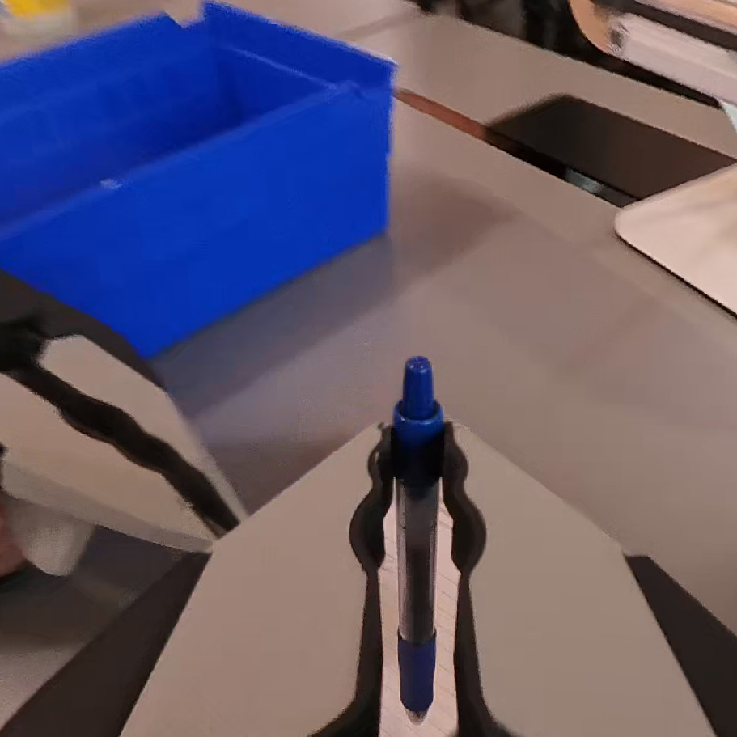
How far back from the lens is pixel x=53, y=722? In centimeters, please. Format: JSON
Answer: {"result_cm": 6.7}
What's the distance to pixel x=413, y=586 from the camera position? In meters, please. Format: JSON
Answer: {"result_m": 0.153}
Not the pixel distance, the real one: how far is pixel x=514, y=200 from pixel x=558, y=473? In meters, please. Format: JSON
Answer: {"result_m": 0.261}
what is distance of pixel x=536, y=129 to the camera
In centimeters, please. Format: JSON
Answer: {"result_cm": 58.0}
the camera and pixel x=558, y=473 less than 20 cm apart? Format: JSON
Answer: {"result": false}
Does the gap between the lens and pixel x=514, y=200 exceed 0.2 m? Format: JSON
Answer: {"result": true}
